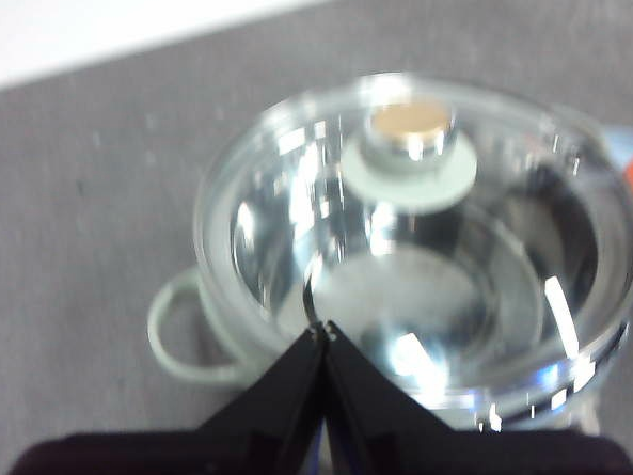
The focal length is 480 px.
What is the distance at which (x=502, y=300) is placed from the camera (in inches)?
11.98

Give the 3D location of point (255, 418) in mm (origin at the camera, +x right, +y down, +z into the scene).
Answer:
(-10, 31, 82)

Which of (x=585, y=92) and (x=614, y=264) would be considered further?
(x=585, y=92)

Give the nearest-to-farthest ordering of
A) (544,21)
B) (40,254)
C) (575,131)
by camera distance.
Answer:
1. (575,131)
2. (40,254)
3. (544,21)

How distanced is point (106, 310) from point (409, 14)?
1.795ft

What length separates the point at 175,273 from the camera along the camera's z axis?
419 millimetres

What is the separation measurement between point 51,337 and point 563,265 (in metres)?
0.374

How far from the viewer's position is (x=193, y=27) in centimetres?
70.7

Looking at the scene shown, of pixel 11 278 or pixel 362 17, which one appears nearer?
pixel 11 278

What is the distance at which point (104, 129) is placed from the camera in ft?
1.841

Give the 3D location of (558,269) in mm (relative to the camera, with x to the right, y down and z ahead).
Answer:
(141, 19, 282)

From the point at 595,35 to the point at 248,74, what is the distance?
43.3 cm

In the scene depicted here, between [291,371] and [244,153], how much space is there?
0.229 meters

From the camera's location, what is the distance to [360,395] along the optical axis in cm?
8.9

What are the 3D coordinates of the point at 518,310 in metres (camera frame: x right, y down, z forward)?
(0.122, 0.044, 0.294)

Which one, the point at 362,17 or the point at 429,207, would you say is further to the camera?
the point at 362,17

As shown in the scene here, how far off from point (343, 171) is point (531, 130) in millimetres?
135

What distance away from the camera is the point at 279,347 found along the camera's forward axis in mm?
216

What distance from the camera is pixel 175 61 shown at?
0.646 metres

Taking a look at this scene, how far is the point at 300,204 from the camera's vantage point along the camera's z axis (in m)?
0.336

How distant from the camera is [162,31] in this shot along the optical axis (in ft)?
2.284

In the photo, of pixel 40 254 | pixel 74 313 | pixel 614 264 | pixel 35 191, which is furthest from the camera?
pixel 35 191

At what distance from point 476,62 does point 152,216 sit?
1.357ft
